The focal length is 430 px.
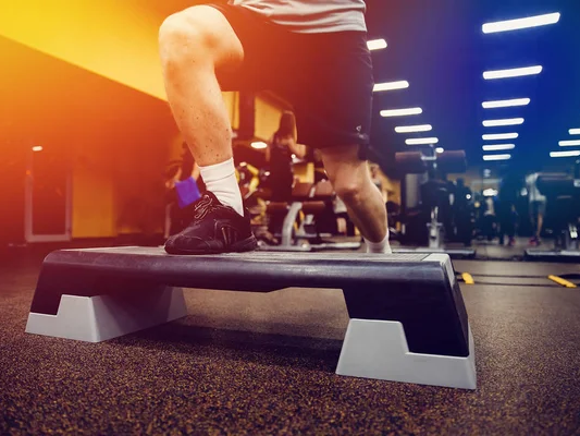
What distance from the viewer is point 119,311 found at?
3.73 feet

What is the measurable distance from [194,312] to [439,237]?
151 inches

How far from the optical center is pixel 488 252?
5.40 m

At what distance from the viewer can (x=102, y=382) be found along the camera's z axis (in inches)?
29.9

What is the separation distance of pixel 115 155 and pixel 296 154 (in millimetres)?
5245

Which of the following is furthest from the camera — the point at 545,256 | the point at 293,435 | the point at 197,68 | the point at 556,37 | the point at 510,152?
the point at 510,152

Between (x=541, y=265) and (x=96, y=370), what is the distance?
385cm

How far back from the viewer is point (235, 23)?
46.2 inches

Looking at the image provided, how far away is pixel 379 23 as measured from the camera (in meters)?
6.68

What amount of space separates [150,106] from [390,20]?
406 centimetres

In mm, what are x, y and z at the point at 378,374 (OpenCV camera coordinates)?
(165, 294, 812)

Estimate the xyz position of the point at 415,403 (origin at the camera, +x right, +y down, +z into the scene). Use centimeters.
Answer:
(20, 29, 69)

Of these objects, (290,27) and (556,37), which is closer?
(290,27)

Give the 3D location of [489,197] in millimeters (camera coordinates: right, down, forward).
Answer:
(4374, -444, 9560)

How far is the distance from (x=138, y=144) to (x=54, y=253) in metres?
7.94

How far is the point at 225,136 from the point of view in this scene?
1.18 meters

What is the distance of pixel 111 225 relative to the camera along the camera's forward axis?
26.8ft

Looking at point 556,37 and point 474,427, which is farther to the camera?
point 556,37

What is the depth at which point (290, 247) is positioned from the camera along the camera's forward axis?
462 centimetres

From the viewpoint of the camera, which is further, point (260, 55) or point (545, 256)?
point (545, 256)

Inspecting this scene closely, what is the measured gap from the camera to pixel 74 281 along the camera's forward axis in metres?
1.07

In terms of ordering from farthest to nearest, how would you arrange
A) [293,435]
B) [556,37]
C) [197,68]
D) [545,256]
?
[556,37] → [545,256] → [197,68] → [293,435]

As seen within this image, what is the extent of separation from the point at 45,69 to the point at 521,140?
50.9 feet
